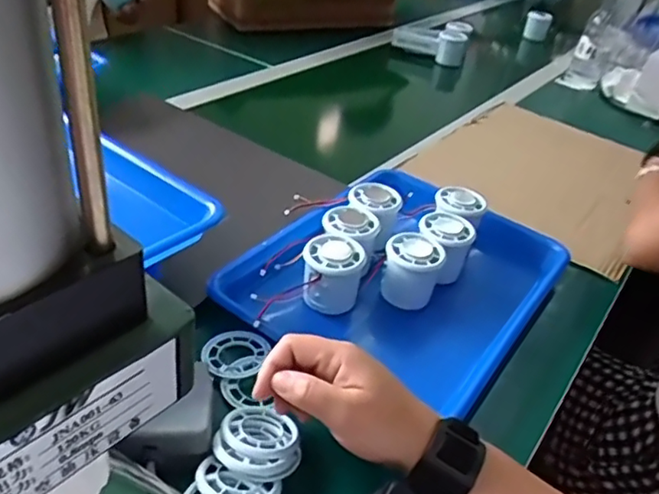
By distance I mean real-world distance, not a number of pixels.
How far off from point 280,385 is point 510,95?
4.859 ft

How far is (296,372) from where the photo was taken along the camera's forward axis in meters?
0.38

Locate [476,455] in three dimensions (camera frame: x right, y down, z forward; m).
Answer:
(0.094, 0.134, 0.371)

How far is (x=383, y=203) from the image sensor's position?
0.62 meters

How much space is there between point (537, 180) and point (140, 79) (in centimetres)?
82.4

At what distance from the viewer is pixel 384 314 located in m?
0.61

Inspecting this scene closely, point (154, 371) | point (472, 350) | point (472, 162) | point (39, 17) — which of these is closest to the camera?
point (39, 17)

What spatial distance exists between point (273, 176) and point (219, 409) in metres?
0.38

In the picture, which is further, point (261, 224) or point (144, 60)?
point (144, 60)

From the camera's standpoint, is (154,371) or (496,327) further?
(496,327)

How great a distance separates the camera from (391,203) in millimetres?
628

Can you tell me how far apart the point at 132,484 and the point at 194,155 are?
0.52m

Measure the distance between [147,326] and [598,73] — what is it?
139.9cm

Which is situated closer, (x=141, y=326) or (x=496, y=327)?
(x=141, y=326)

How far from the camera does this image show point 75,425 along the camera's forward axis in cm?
16.0

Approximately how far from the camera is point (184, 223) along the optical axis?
0.52m

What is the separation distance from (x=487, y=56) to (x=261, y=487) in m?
1.62

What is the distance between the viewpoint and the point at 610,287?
27.22 inches

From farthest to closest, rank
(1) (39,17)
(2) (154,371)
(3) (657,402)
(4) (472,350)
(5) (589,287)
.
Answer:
(3) (657,402) > (5) (589,287) > (4) (472,350) > (2) (154,371) > (1) (39,17)

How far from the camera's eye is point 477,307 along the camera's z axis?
25.35 inches

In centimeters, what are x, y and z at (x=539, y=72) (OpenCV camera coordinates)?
(55.6, -46.4, 153.7)

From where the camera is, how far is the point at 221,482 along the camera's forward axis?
387 mm

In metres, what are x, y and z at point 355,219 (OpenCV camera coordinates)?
(0.026, -0.028, 0.588)
